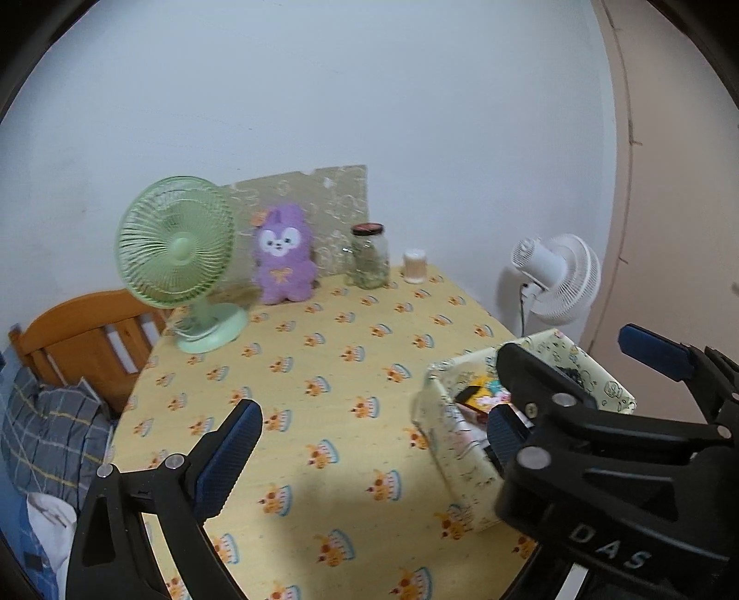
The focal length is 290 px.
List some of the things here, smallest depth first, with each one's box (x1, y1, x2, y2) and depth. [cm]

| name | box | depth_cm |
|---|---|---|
| patterned fabric storage box | [412, 330, 636, 531] | 20.5 |
| green desk fan | [116, 176, 248, 354] | 33.6 |
| purple plush toy | [254, 204, 318, 305] | 58.7 |
| glass jar | [344, 223, 390, 290] | 63.7 |
| small white candle | [403, 249, 427, 284] | 66.6 |
| white fan | [511, 234, 601, 336] | 67.8 |

